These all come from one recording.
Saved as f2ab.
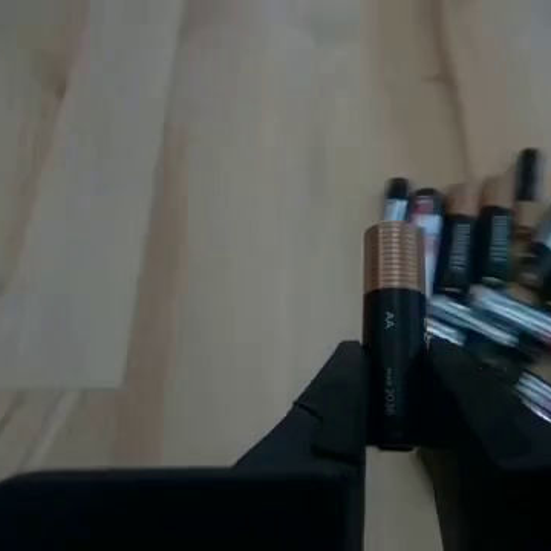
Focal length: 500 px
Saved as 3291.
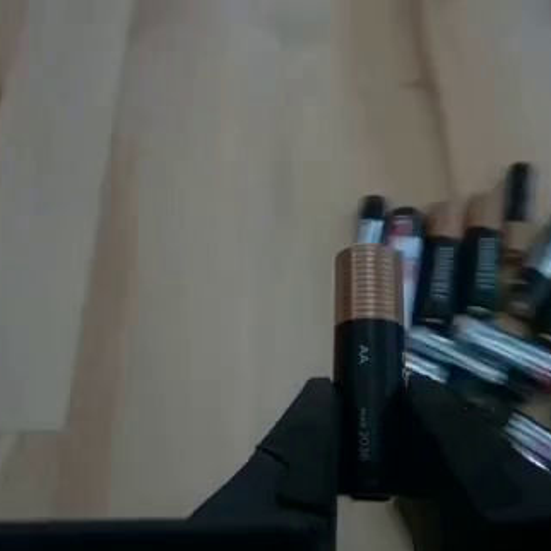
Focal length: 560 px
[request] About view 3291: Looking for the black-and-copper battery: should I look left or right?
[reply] Right
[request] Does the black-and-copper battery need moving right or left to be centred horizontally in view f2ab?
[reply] Left
